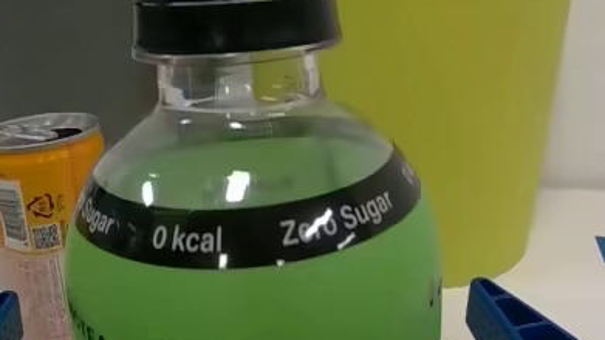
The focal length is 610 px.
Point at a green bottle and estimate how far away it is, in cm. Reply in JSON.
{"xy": [256, 312], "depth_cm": 7.5}
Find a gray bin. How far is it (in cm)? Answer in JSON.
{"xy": [45, 13], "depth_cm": 39.0}
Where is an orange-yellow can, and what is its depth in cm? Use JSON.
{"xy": [31, 181], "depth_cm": 23.7}
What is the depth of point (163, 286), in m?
0.077
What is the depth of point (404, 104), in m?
0.328
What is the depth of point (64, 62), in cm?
40.2
